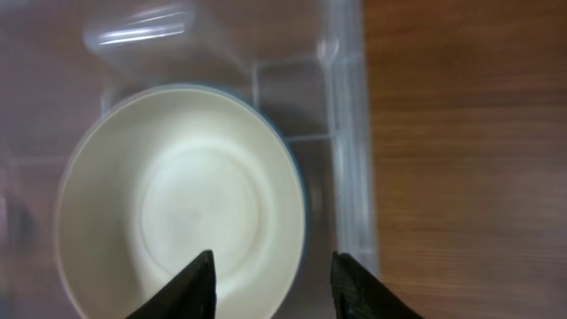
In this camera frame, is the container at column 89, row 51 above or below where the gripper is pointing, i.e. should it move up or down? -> Should be up.
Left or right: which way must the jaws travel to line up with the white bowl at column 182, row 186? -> It's left for the white bowl.
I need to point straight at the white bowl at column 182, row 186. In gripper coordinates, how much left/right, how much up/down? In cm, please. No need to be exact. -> Move 9 cm left and 6 cm down.
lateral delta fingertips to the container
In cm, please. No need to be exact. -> Estimate: 21 cm left.
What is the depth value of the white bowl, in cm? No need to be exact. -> Roughly 26 cm.
